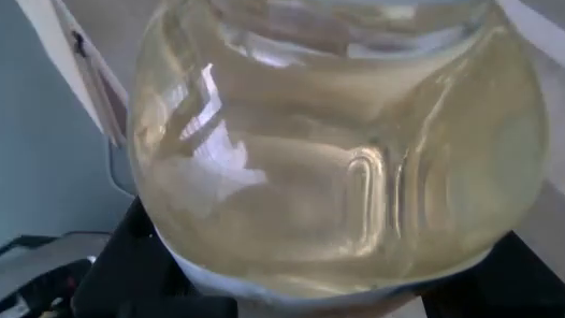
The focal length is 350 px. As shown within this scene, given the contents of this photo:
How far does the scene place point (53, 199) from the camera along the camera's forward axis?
1124mm

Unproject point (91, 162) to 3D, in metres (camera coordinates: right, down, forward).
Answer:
(-0.676, 0.013, 1.207)

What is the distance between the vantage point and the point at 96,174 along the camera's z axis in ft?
3.899

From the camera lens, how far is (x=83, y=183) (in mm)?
1167

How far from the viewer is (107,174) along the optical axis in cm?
119.6

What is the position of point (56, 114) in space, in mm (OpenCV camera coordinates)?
(-858, -169, 1275)

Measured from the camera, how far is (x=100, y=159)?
1.217 meters

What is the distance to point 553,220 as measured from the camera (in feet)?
1.887

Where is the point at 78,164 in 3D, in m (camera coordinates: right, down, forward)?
(-0.716, 0.021, 1.195)

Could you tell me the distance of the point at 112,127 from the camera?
1092 mm

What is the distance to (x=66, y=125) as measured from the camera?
1.260 metres

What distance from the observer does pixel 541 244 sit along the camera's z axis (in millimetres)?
548
